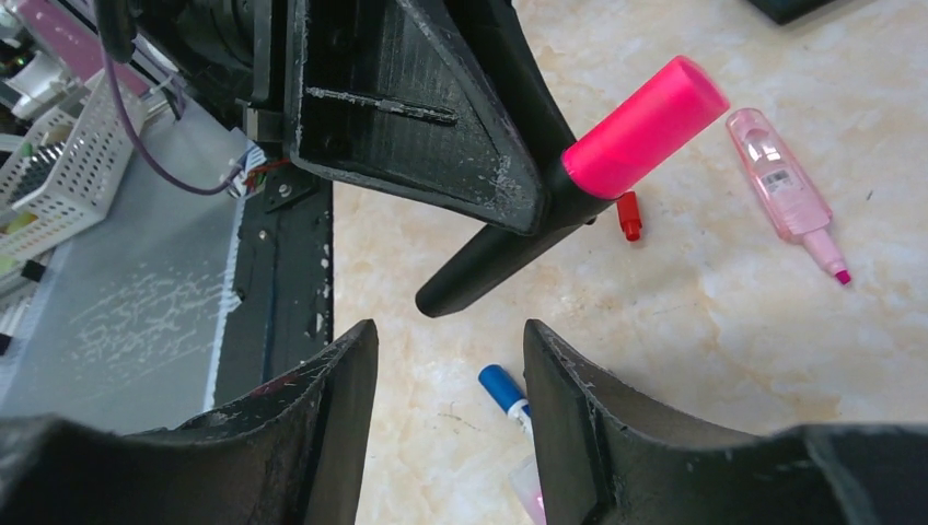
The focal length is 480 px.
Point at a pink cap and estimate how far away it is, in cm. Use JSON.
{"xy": [677, 103], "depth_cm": 9.5}
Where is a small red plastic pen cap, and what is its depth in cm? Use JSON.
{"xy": [629, 216], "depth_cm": 30.5}
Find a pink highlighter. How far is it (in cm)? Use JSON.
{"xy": [797, 208], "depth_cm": 25.8}
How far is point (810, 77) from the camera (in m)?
0.311
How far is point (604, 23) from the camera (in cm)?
42.9
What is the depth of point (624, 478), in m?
0.061
